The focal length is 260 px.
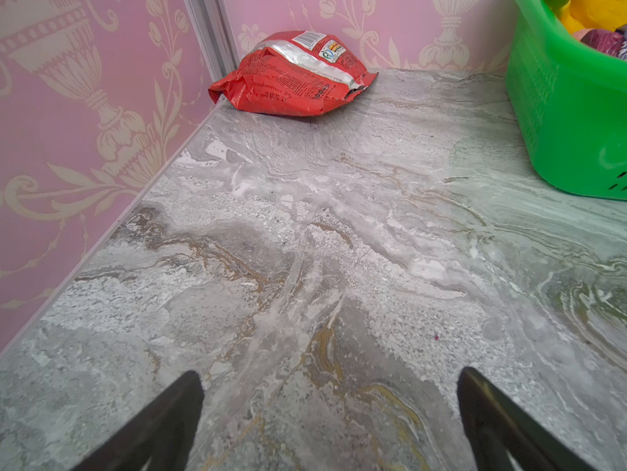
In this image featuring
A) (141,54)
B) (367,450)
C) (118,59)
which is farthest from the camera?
(141,54)

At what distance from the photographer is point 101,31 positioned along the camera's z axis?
0.258 metres

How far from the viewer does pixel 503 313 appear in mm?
153

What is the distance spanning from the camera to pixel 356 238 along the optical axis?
19.7 centimetres

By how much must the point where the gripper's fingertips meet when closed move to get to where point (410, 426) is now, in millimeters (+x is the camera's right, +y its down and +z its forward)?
(42, 39, 32)

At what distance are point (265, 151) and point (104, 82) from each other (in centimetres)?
16.5

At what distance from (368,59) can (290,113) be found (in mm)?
177

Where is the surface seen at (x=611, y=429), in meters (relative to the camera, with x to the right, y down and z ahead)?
(0.139, 0.085, 0.115)

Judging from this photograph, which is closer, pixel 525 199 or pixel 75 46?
pixel 525 199

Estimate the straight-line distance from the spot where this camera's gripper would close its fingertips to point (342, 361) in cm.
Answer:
5.7

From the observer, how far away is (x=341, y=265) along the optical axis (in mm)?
185

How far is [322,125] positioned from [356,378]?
24.0cm

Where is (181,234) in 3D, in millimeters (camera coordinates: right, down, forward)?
(-105, -1, 218)

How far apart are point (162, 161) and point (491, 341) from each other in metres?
0.386

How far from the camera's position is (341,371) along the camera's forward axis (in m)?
0.146

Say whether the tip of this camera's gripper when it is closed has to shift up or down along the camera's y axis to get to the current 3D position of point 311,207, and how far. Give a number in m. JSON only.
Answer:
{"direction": "up", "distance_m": 0.071}

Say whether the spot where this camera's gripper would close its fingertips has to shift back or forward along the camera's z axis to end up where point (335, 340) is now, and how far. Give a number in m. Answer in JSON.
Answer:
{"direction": "forward", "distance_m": 0.060}

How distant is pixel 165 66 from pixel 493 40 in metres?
0.406

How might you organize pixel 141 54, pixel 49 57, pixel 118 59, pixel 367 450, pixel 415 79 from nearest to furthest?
1. pixel 367 450
2. pixel 49 57
3. pixel 118 59
4. pixel 141 54
5. pixel 415 79

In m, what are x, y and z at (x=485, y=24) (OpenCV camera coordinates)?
(0.210, -0.241, 0.304)

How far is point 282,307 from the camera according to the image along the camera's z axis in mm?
172

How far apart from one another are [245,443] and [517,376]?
143mm

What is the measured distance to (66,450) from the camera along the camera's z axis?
141mm

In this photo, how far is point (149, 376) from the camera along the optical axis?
0.157 m

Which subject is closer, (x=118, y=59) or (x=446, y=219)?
(x=446, y=219)

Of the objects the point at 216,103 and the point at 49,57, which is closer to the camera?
the point at 49,57

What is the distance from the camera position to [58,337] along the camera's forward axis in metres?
0.177
